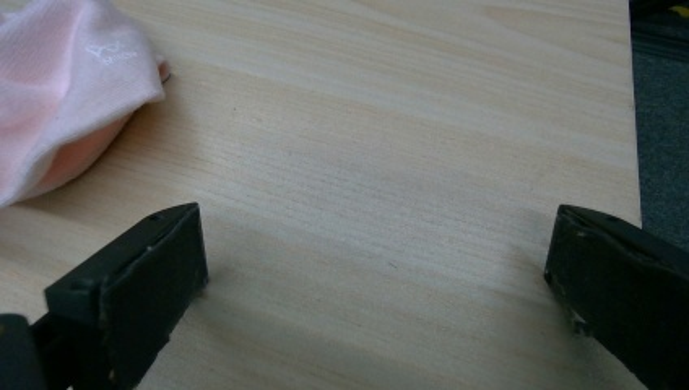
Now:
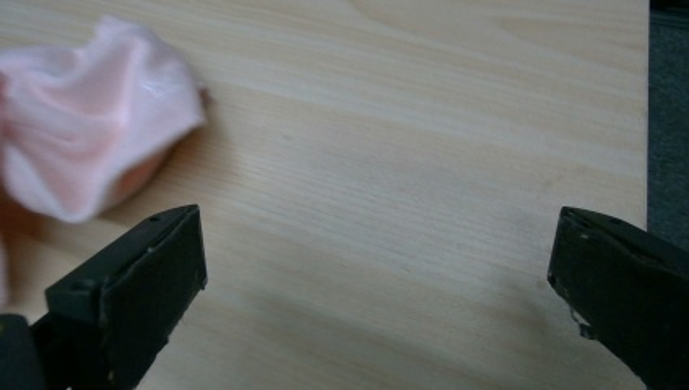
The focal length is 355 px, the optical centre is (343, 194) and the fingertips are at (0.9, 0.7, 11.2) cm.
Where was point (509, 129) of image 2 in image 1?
[499, 117]
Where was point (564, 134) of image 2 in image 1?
[555, 123]
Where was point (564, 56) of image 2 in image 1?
[551, 46]
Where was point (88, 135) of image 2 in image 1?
[15, 106]
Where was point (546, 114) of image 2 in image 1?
[536, 103]
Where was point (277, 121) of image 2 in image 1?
[247, 101]
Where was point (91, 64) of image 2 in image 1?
[22, 23]
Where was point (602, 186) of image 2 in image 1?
[594, 177]
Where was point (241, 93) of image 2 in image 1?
[206, 71]
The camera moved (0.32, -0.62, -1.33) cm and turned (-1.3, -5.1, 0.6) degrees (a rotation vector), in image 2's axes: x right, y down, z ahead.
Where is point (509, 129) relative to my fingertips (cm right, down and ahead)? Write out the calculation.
Match in image 1: (499, 117)
Lens distortion: small
With the camera's turn undone = (499, 117) rotated by (1.3, 5.1, -0.6) degrees = (538, 103)
Shift in x = 538 - 509 = 29 px
Pixels from centre = 538 - 343 = 195 px
Depth = (focal length × move right - pixels from centre × move ahead) / shift = (355 × 0.32 - 195 × (-1.33)) / 29 = (113.6 - (-259.35)) / 29 = 372.95 / 29 = 12.9 cm
Right of the camera = (x - centre x) × depth / focal length = (509 - 343) × 12.9 / 355 = 6.0 cm
Down from the camera = (y - centre y) × depth / focal length = (129 - 194) × 12.9 / 355 = -2.4 cm
From the fingertips = (right, down, depth) - fingertips = (6.0, -2.4, 12.9) - (0.9, 0.7, 11.2) = (5.1, -3.1, 1.7) cm
Between the fingers? no
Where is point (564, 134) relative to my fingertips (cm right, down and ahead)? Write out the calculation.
Match in image 1: (555, 123)
Lens distortion: small
With the camera's turn undone = (555, 123) rotated by (1.3, 5.1, -0.6) degrees = (601, 107)
Shift in x = 601 - 564 = 37 px
Pixels from centre = 601 - 343 = 258 px
Depth = (focal length × move right - pixels from centre × move ahead) / shift = (355 × 0.32 - 258 × (-1.33)) / 37 = (113.6 - (-343.14)) / 37 = 456.74 / 37 = 12.3 cm
Right of the camera = (x - centre x) × depth / focal length = (564 - 343) × 12.3 / 355 = 7.7 cm
Down from the camera = (y - centre y) × depth / focal length = (134 - 194) × 12.3 / 355 = -2.1 cm
From the fingertips = (right, down, depth) - fingertips = (7.7, -2.1, 12.3) - (0.9, 0.7, 11.2) = (6.8, -2.8, 1.1) cm
Between the fingers? no
